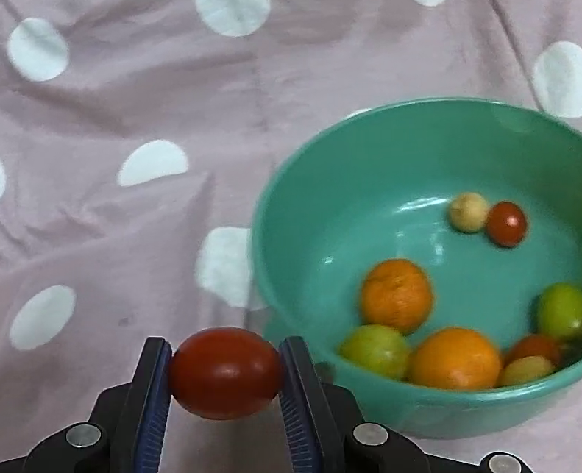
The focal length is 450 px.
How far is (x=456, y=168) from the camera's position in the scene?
11.55 inches

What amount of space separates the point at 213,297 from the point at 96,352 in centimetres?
10.6

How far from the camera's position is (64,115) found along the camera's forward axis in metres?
0.41

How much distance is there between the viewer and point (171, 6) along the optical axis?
1.212 feet

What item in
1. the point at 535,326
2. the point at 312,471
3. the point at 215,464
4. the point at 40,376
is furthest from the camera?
the point at 40,376

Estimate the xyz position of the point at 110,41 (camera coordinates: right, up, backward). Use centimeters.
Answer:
(-16.7, 18.8, -37.8)

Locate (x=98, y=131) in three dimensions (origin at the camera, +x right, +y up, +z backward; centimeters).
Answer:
(-19.4, 10.9, -42.4)

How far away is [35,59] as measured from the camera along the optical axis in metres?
0.38

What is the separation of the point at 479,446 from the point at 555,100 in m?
0.29

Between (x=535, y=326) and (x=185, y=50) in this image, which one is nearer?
(x=535, y=326)

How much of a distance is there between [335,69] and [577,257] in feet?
0.91

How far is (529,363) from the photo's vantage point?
0.18 metres

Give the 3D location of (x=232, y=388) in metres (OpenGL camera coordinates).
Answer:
(-0.014, -0.038, -0.108)

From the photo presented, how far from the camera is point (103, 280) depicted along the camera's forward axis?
13.86 inches

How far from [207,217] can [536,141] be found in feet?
0.76

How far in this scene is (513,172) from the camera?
0.900 feet

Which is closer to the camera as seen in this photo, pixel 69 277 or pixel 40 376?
pixel 40 376

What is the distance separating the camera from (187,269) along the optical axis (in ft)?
1.00

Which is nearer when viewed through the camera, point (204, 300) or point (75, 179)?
point (204, 300)

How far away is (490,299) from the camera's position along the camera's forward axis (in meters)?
0.25

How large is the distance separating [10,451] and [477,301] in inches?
12.26

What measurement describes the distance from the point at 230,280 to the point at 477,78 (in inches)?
11.59

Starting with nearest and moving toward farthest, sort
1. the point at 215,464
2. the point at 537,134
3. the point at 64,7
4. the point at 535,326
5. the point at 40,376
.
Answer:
the point at 215,464
the point at 535,326
the point at 537,134
the point at 40,376
the point at 64,7
